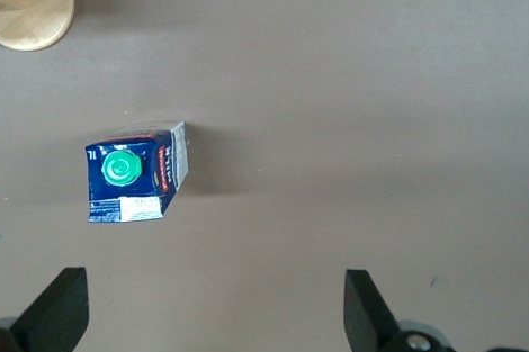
You're looking through the wrist camera. How would you move to aim straight at the green cap?
=> left by 10.2cm and up by 1.0cm
Say the depth of the green cap.
=> 39.8cm
